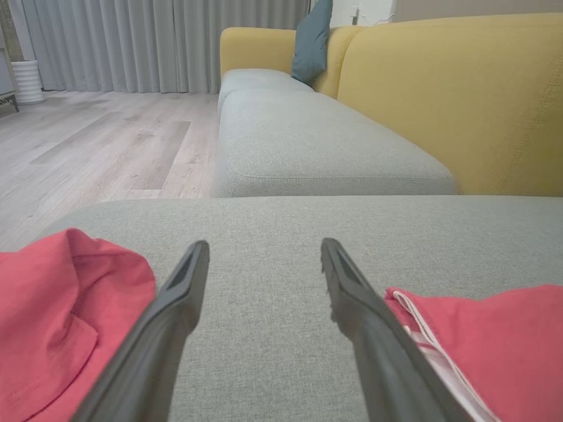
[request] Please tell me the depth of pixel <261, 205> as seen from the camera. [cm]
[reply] 41.4 cm.
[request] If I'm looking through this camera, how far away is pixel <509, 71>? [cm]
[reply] 61.5 cm.
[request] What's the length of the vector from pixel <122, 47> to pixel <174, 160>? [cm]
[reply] 247.3 cm.
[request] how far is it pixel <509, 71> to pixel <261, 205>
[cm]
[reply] 61.1 cm.
